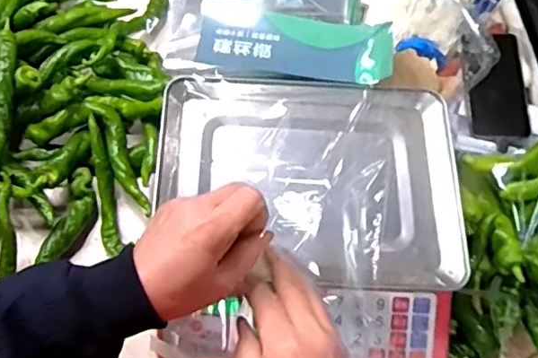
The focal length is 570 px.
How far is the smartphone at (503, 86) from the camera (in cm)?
71.4
